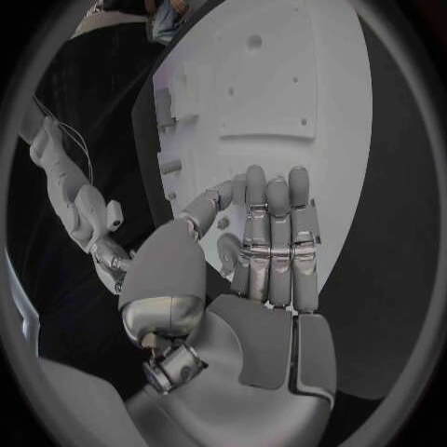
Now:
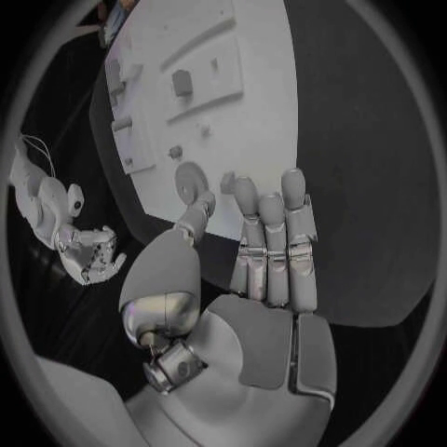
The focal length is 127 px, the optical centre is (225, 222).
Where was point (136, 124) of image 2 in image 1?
[185, 171]
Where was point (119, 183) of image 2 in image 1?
[155, 194]
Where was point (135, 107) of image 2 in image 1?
[186, 155]
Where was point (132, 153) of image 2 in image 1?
[176, 190]
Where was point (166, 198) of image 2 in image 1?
[203, 242]
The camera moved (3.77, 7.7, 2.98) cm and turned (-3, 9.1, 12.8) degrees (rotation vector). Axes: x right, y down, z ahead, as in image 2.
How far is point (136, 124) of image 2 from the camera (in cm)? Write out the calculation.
In image 1: (185, 171)
Lens distortion: too large to triangulate
Estimated depth: about 16.6 cm
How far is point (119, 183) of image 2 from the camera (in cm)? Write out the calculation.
In image 1: (155, 194)
Lens distortion: too large to triangulate
Estimated depth: about 37.1 cm
